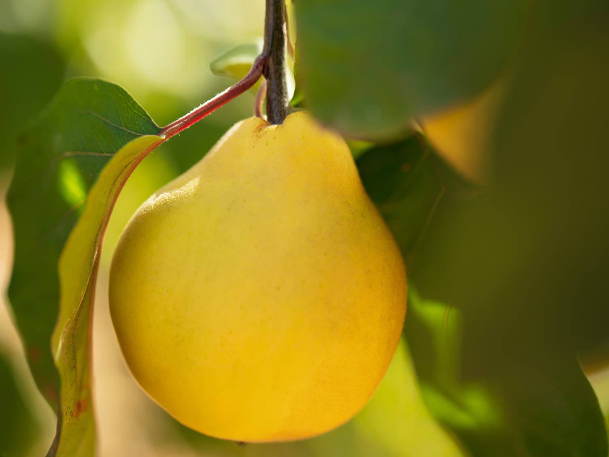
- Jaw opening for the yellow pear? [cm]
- 8.4 cm
